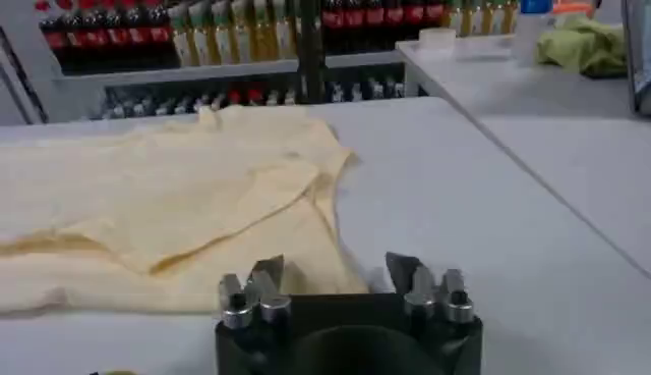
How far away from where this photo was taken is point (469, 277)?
0.742ft

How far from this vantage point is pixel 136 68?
120.0 centimetres

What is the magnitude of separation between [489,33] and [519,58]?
57.4 cm

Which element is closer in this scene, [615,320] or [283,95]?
[615,320]

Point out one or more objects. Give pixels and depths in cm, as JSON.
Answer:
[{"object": "garment", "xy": [152, 193], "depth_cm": 34.2}]

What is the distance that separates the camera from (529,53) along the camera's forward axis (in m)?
0.737

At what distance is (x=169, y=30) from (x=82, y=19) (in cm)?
28.1

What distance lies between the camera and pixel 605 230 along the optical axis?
257 mm

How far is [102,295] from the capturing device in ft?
0.753

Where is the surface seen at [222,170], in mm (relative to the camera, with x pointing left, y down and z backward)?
(119, -26, -375)

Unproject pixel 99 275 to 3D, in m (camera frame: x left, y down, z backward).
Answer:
(0.169, 0.060, -0.245)

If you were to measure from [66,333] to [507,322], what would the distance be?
0.266 meters

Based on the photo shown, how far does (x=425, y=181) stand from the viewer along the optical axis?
0.334m

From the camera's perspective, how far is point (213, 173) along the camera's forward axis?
14.63 inches

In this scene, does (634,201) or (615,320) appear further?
(634,201)

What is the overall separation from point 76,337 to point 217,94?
1.361 metres

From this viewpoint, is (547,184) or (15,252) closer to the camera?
(15,252)

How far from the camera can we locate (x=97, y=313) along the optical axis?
0.710 ft
